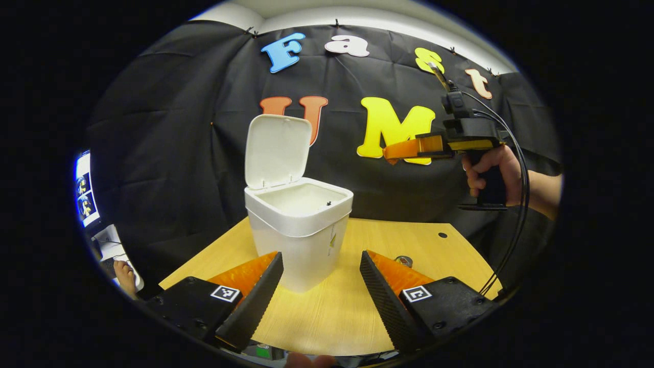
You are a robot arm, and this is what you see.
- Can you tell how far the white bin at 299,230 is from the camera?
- 246 millimetres.
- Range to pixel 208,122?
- Approximately 599 millimetres.
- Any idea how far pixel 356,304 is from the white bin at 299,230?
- Approximately 290 millimetres.
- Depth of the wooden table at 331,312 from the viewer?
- About 281 millimetres.
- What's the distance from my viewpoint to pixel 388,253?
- Looks like 530 millimetres.
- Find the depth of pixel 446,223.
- 732 millimetres, roughly.
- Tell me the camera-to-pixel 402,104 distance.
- That's 569 millimetres.
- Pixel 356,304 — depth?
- 309 millimetres or so.
